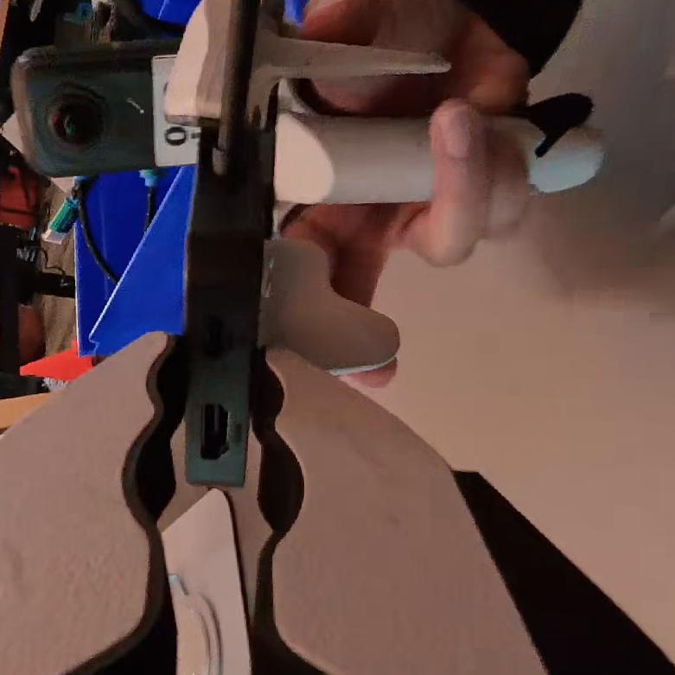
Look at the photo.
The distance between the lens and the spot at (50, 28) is 3.473 metres.
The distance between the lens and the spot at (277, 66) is 0.154 metres.
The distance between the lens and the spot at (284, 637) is 0.068 metres.
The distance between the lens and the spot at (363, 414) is 0.107 metres.
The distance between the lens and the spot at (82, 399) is 0.101 metres.
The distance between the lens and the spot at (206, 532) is 0.533 metres.
